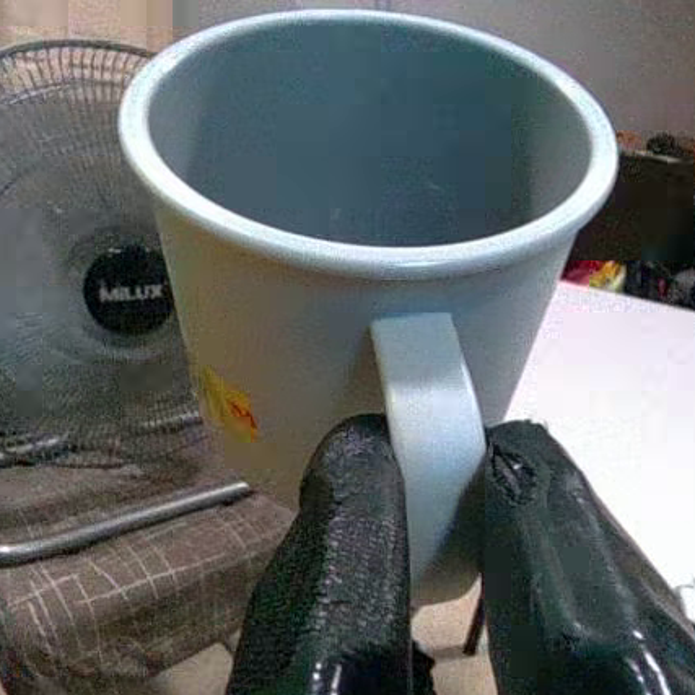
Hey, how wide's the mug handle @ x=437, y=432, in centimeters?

roughly 1.1 cm

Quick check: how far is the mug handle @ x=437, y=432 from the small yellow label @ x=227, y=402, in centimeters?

Estimated: 5.5 cm.

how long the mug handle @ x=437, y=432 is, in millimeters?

40 mm.

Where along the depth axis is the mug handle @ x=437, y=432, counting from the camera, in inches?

The camera is 3.3 in from the mug handle @ x=437, y=432.

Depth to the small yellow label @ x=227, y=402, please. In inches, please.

About 4.9 in.

